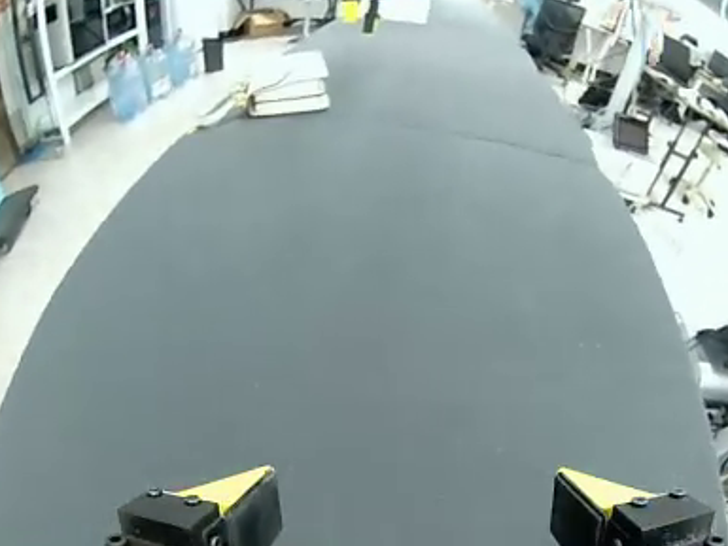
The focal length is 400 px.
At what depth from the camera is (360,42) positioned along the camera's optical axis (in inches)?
41.43

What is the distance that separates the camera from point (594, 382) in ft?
0.966

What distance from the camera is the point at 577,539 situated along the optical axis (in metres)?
0.076

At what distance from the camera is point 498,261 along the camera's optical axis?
0.396 meters

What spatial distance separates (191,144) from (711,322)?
2.099m

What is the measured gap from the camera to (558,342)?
1.065 feet

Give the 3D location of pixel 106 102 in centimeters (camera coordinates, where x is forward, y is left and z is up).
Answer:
(311.7, 256.9, 178.4)

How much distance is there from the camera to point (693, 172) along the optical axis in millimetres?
2282

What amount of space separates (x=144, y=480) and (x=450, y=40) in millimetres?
1394

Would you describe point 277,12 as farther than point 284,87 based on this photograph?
Yes

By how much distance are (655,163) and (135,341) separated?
2.288 m

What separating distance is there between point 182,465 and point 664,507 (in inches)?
11.26

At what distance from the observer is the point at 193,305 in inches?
13.65

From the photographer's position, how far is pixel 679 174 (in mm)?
1756

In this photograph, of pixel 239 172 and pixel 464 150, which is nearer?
pixel 239 172

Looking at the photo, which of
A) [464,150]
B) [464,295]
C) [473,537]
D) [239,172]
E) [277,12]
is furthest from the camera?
[277,12]

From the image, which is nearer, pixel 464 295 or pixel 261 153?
pixel 464 295

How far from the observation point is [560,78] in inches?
139.24

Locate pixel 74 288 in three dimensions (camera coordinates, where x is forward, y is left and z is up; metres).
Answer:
(0.364, 0.326, -0.001)

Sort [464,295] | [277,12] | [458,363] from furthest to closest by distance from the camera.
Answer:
[277,12] → [464,295] → [458,363]

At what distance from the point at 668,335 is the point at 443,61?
879 mm

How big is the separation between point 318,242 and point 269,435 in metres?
0.204

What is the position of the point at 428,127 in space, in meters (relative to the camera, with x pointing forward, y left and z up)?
(0.617, -0.097, 0.239)
